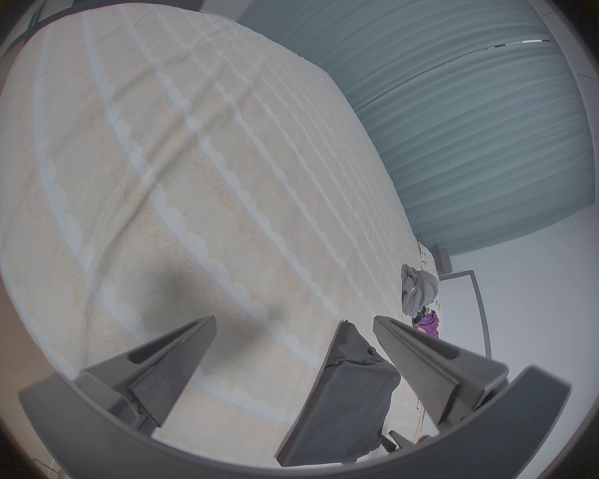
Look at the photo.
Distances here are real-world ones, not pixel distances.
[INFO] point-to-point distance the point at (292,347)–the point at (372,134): 158.5 cm
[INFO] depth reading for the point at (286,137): 26.6 cm
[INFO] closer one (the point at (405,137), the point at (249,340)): the point at (249,340)
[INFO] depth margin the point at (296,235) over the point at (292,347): 5.0 cm
